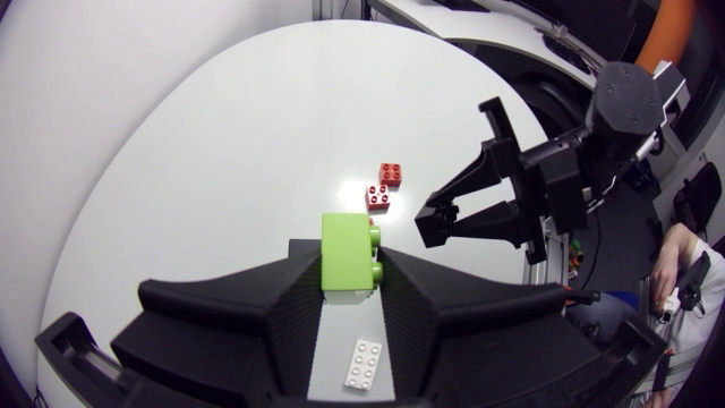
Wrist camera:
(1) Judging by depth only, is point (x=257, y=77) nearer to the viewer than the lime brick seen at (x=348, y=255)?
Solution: no
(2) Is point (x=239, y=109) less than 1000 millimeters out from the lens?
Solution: yes
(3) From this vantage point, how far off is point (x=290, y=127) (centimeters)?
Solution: Around 46.7 centimeters.
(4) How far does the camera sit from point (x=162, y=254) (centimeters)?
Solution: That's 32.2 centimeters.
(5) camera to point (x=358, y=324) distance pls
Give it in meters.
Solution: About 0.296 meters from the camera.
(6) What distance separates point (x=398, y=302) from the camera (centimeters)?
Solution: Depth: 7.8 centimeters.
